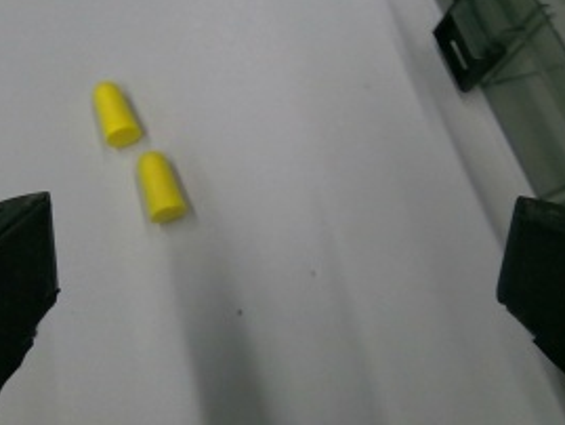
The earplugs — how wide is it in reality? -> approximately 12 mm
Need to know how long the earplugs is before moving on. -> approximately 25 mm
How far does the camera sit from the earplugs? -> approximately 152 mm
